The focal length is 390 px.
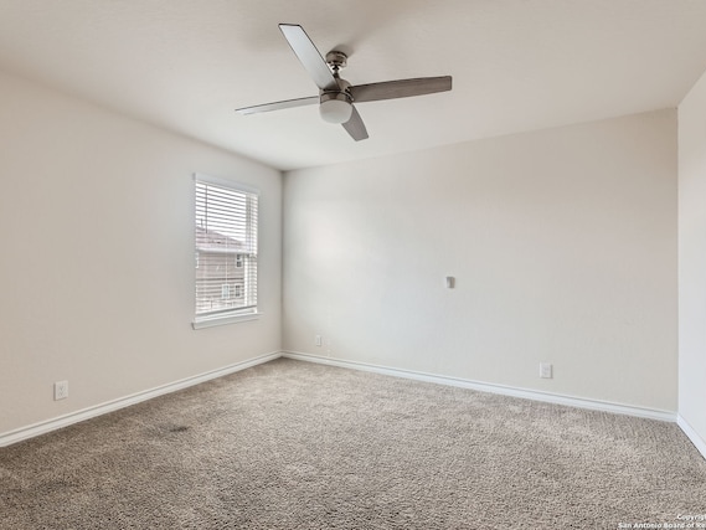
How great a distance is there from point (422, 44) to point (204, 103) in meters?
1.67

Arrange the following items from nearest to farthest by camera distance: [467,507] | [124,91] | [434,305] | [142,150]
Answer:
[467,507] < [124,91] < [142,150] < [434,305]

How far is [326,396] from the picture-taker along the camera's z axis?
3.48 m

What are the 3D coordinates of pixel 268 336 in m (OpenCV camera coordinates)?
(-1.05, 0.89, 4.71)

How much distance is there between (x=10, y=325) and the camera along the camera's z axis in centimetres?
240

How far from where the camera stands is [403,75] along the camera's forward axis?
251 cm

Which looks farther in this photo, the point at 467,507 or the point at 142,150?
the point at 142,150

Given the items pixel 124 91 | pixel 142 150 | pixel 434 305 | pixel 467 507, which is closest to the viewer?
pixel 467 507

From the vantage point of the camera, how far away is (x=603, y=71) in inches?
97.5

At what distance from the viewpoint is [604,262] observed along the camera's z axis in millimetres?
3246

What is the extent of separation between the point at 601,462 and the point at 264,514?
6.51 ft

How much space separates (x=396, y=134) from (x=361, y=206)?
1.01 metres

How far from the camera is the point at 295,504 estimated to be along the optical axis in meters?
1.88

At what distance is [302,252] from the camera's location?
4777 millimetres

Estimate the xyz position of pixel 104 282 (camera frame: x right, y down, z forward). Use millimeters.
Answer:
(-1956, 136, 2950)

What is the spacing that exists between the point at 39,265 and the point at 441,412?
3.15 m

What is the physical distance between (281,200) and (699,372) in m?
4.20

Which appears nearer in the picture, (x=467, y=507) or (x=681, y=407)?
(x=467, y=507)

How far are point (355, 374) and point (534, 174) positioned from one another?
8.66 ft

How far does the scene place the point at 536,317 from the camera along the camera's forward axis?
137 inches

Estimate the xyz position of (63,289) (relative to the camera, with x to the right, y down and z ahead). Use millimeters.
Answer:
(-2078, 178, 2679)

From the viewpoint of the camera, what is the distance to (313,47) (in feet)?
5.64

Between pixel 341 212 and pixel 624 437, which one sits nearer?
pixel 624 437
